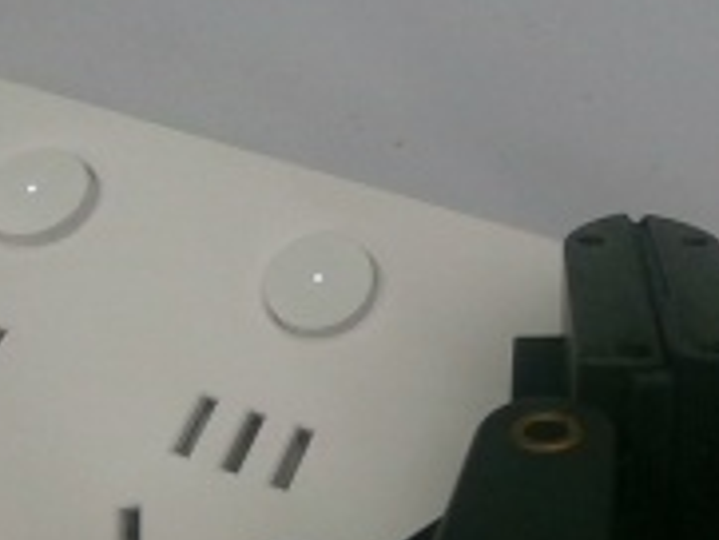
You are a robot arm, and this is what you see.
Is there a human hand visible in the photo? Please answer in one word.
No
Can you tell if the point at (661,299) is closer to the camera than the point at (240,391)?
Yes
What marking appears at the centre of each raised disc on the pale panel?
Each raised disc has a small, bright white dot at its centre.
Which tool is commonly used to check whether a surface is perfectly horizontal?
A spirit level
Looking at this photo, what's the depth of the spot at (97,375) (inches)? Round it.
5
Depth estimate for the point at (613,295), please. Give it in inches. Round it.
3
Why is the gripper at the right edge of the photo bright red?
The gripper is not bright red; it is dark, appearing black or a very dark green.
